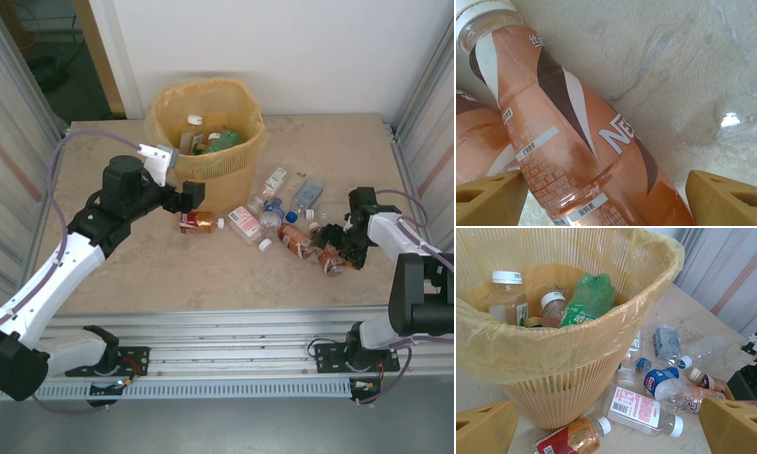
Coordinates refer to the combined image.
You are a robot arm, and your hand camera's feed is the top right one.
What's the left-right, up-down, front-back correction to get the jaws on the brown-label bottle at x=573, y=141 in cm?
The fingertips need to go 1.2 cm to the left, 3.1 cm up and 1.1 cm back.
